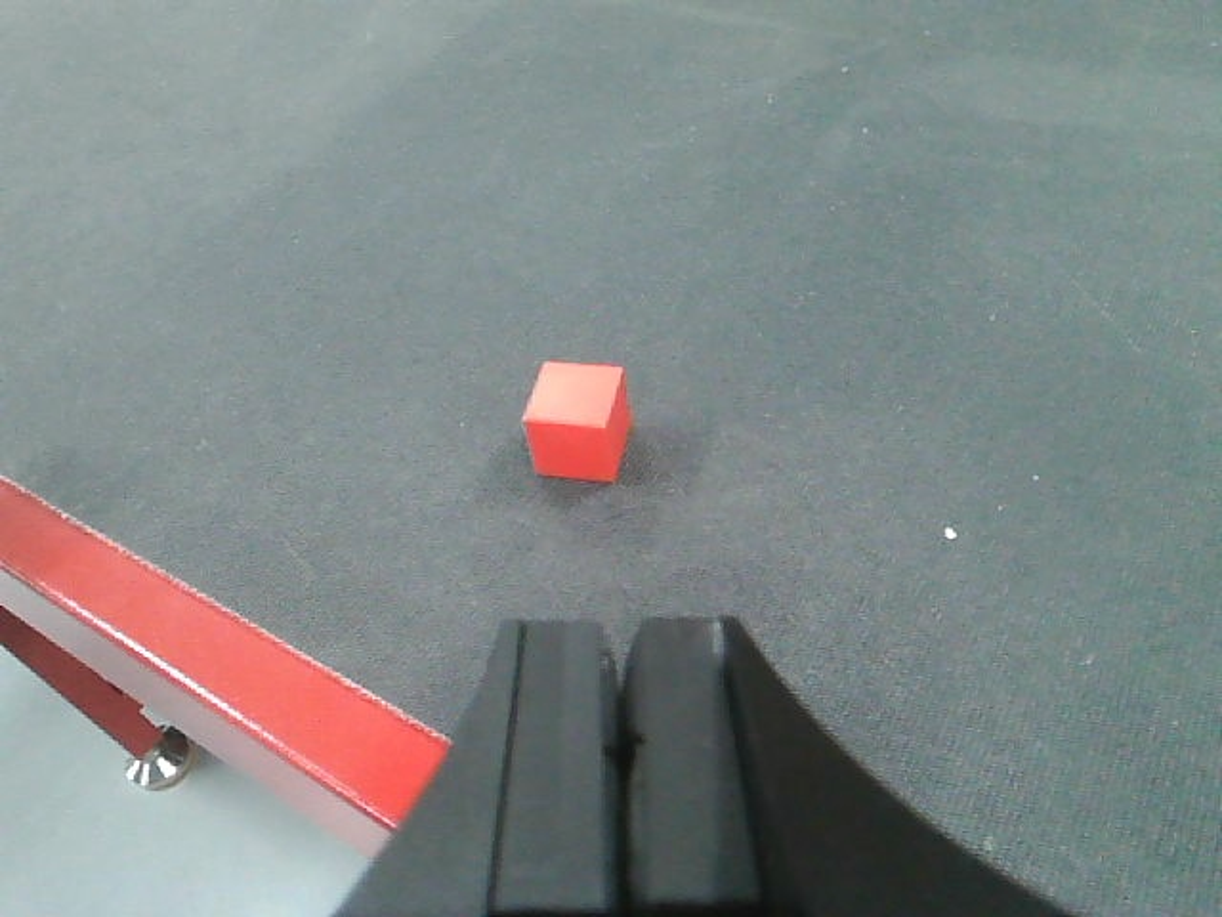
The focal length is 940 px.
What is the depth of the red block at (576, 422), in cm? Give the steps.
Physical size: about 4.6 cm
Opposite edges: (571, 478), (583, 366)
Size in pixels = sqrt((583 - 571)^2 + (478 - 366)^2) = 113 px
Depth = focal length * physical size / size in pixels = 940 * 4.6 / 113 = 38.3 cm
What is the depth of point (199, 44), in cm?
70.9
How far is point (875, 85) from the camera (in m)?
0.575
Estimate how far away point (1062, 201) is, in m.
0.479
